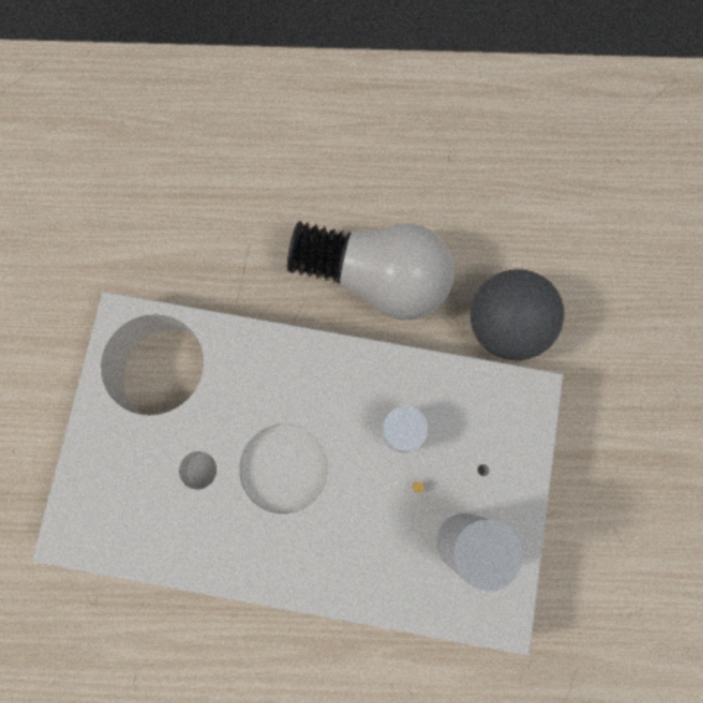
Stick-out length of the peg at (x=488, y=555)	0.045 m
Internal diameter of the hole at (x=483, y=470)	0.005 m
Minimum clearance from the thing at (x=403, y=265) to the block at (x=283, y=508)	0.014 m
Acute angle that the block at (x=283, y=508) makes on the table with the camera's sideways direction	10°
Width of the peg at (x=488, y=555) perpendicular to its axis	0.024 m
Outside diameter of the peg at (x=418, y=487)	0.005 m
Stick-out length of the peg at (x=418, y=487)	0.006 m
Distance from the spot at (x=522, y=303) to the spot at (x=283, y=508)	0.137 m
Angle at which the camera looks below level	79°
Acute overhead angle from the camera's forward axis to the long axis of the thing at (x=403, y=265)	81°
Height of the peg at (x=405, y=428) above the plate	0.021 m
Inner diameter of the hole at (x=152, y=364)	0.045 m
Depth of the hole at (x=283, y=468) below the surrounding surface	0.005 m
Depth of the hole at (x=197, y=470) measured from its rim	0.016 m
